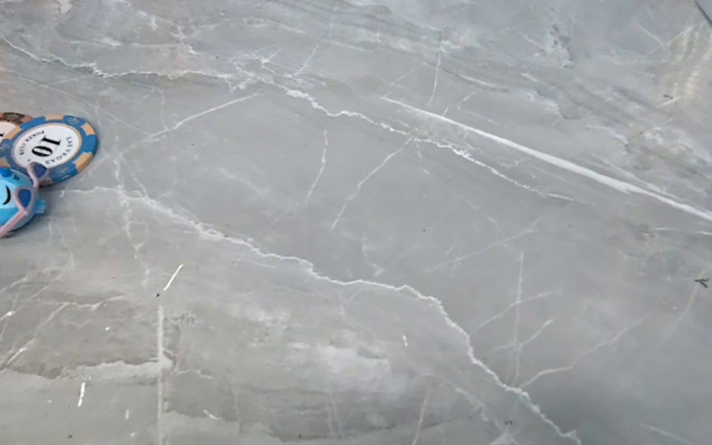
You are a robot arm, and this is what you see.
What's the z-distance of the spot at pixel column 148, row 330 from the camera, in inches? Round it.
roughly 8 in
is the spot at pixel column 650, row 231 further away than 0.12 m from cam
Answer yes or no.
yes
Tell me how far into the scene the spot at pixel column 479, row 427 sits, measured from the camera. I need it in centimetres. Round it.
roughly 18 cm
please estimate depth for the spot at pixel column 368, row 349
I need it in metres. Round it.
roughly 0.20 m
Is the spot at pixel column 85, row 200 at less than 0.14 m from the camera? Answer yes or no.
no
